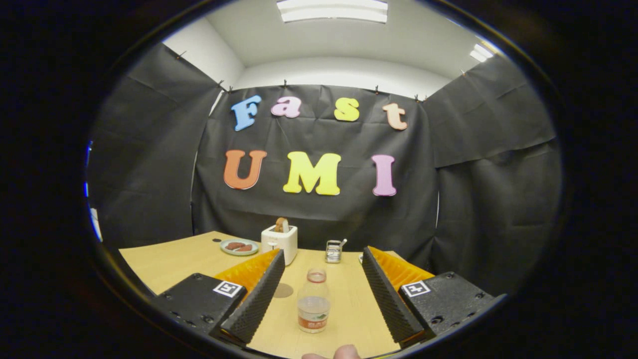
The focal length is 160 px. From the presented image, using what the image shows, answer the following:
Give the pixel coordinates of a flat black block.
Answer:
[199, 301]

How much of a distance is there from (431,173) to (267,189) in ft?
3.66

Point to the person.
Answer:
(343, 353)

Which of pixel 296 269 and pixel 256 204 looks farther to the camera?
pixel 256 204

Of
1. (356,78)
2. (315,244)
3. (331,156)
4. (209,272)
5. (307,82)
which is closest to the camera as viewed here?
(209,272)

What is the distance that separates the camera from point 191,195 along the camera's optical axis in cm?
96.8

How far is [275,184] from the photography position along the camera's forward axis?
980 millimetres

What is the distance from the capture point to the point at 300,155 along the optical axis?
1024 millimetres

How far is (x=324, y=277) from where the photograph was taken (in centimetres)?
23.8

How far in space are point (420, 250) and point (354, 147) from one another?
920mm

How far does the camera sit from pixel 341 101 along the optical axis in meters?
1.12

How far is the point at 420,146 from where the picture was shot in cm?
101.3

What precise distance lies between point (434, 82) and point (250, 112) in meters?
2.41

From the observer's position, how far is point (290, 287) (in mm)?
417

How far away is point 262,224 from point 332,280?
0.61 metres

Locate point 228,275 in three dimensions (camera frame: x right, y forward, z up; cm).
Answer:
(-6.7, 8.2, -7.2)

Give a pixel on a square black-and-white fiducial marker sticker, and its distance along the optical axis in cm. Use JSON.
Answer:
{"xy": [228, 288], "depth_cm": 6.2}

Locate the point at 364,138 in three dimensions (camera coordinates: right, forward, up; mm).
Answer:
(276, 1048, 365)

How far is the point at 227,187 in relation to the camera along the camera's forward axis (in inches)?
38.94

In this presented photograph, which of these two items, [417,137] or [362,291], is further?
[417,137]
